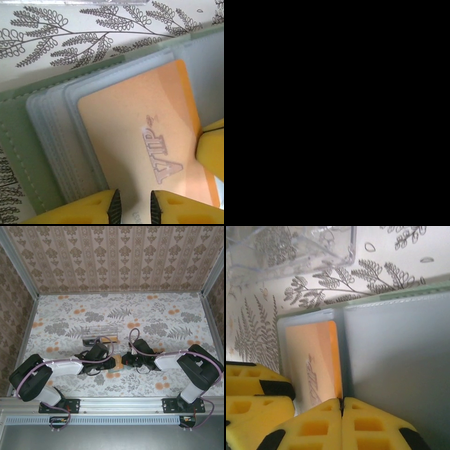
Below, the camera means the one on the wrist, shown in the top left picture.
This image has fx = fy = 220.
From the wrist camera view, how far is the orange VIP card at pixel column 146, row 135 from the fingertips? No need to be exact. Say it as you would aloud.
three centimetres
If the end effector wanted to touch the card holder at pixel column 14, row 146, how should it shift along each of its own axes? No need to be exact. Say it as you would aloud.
left four centimetres, up three centimetres, back zero centimetres
